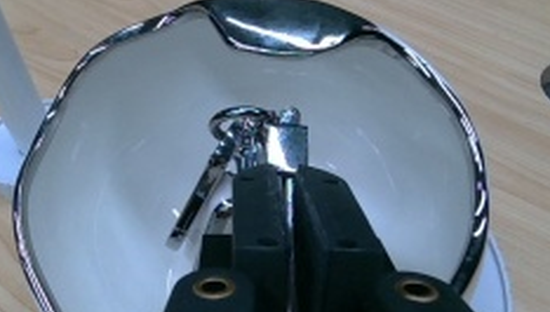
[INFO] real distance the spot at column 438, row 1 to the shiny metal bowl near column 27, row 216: 30.0 cm.
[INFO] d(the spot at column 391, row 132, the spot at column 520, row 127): 14.8 cm.
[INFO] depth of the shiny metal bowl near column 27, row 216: 13.8 cm.
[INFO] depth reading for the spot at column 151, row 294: 18.0 cm.
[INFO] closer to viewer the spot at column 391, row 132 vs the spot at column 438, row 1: The spot at column 391, row 132.
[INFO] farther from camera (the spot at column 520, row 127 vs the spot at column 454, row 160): The spot at column 520, row 127.
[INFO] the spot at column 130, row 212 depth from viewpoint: 19.5 cm.
